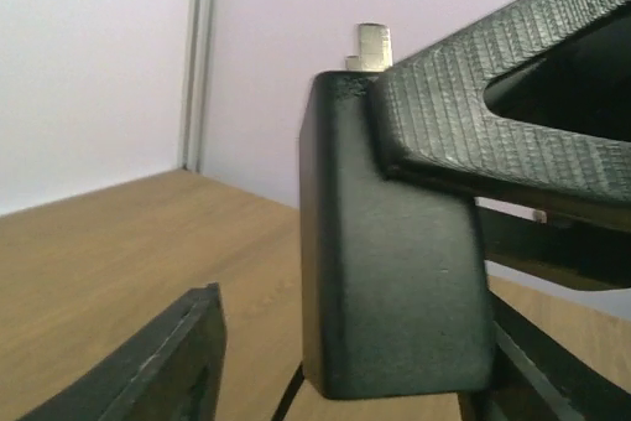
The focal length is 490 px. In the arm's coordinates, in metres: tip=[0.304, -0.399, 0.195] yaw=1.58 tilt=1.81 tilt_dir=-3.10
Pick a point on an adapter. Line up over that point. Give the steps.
Adapter: at (390, 249)
Where the gripper would land: (336, 316)
Gap right in the picture ≈ 0.005 m
Gap up in the picture ≈ -0.021 m, ignoring height (the point only appears above the landing spot because of the viewpoint)
Picture right, in the arm's axes = (cos(yaw), sin(yaw)) = (cos(1.58), sin(1.58)) = (-0.009, 1.000)
Picture up, in the arm's axes = (-sin(yaw), cos(yaw)) = (-1.000, -0.009)
Move = gap right × picture right + gap up × picture up = 0.005 × (-0.009, 1.000) + (-0.021) × (-1.000, -0.009) = (0.021, 0.005) m
Goal = tip + move = (0.304, -0.399) + (0.021, 0.005) = (0.325, -0.394) m
Distance to move = √(0.021² + 0.005²) = 0.022 m
Already lined up (within 0.02 m)? 0.022 ≥ 0.02, so no
